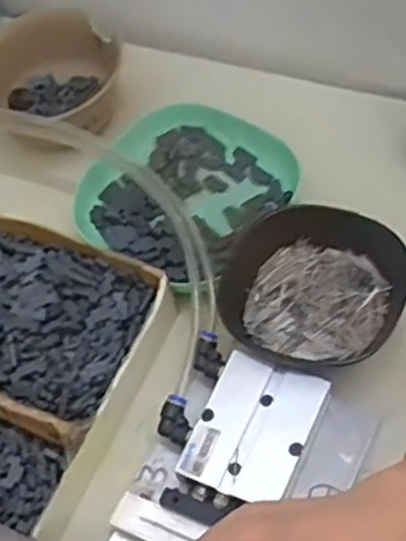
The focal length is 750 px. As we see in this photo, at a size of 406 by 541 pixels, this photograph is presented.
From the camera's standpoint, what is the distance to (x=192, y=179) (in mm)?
556

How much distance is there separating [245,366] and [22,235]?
0.181 metres

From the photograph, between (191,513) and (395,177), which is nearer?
(191,513)

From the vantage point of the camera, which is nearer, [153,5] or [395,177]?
[395,177]

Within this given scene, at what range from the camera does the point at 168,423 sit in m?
0.427

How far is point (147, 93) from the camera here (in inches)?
24.82

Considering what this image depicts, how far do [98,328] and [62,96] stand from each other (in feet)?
0.735

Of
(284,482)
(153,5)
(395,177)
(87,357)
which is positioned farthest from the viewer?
(153,5)

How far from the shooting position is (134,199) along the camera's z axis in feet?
1.747

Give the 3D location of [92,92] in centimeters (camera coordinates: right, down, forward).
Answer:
(-8.3, -13.2, 59.2)

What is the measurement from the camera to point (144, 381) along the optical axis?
47.8cm

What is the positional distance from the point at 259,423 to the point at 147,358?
106 mm

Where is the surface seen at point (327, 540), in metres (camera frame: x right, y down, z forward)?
(0.056, 0.121, 0.321)

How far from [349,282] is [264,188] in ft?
0.365

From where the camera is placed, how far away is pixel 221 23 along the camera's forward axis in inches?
23.90

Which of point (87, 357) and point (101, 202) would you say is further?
point (101, 202)

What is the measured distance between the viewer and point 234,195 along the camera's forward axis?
1.798 feet

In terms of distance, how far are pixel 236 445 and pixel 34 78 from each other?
0.365m

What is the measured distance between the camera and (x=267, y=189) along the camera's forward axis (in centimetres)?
53.9

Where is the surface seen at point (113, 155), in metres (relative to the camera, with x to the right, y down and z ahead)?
(-0.058, -0.073, 0.509)

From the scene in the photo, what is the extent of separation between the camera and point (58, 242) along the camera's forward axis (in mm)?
500

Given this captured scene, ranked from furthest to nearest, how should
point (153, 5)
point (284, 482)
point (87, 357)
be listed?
point (153, 5) > point (87, 357) > point (284, 482)

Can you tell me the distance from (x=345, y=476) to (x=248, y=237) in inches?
6.45
